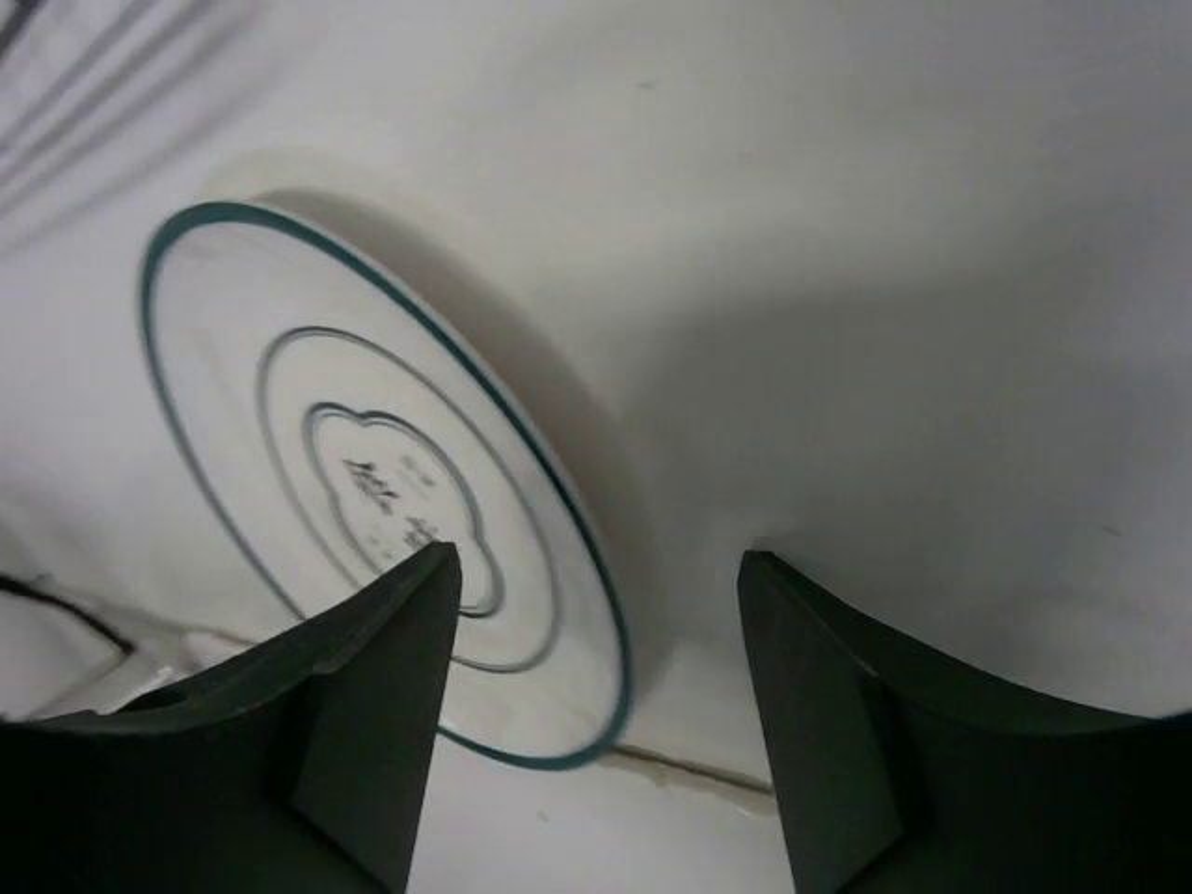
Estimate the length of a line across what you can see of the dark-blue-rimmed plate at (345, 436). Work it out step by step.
Physical size: about 19.6 cm
Opposite edges: (176, 216), (594, 754)
Size in pixels = sqrt((594 - 176)^2 + (754 - 216)^2) = 681 px
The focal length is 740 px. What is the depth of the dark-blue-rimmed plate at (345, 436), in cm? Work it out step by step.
Depth = focal length * physical size / size in pixels = 740 * 19.6 / 681 = 21.3 cm
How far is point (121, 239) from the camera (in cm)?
22.4
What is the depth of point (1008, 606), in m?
0.12
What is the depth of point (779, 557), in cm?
13.7
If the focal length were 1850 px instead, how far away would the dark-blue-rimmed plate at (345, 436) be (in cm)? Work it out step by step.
Depth = focal length * physical size / size in pixels = 1850 * 19.6 / 681 = 53.2 cm
